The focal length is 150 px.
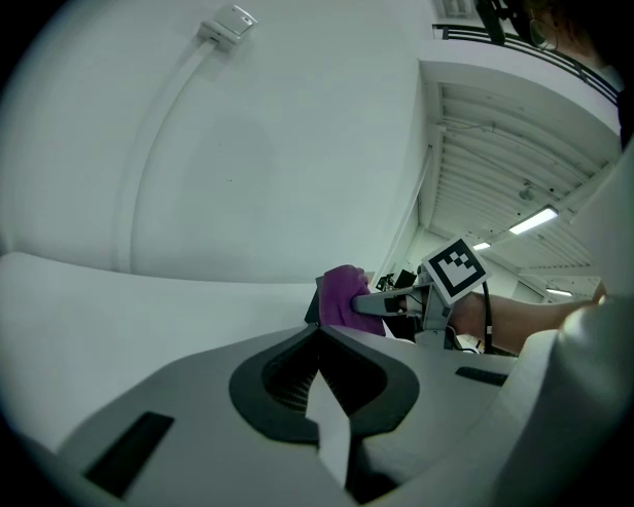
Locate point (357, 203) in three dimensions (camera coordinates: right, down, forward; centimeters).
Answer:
(20.3, -25.3, 74.1)

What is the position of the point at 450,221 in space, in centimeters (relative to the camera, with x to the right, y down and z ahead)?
(397.5, -96.0, 375.6)

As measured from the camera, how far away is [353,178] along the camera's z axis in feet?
2.040

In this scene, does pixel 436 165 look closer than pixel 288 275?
No

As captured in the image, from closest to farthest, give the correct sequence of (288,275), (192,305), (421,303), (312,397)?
(312,397) < (421,303) < (192,305) < (288,275)

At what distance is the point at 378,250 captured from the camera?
142.7 cm

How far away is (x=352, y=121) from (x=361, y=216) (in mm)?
485

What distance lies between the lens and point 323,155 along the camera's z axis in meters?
0.446

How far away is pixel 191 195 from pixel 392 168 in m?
1.091

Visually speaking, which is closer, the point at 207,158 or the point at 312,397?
the point at 312,397

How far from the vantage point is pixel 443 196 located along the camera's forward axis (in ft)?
9.348

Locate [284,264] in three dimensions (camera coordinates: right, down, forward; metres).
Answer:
(-0.112, 0.039, 0.530)

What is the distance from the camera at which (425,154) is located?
1.567 metres

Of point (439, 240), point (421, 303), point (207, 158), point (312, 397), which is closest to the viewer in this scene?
point (312, 397)

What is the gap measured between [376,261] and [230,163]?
152.0 cm

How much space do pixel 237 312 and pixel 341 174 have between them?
1.829 feet

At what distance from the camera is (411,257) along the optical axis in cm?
486.9

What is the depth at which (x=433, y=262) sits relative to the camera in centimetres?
15.5

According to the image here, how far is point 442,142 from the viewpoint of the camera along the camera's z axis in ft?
4.864

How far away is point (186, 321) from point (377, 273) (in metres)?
1.877

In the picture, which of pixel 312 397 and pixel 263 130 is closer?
pixel 312 397

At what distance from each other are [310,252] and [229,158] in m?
0.427

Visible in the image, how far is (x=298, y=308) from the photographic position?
330 mm
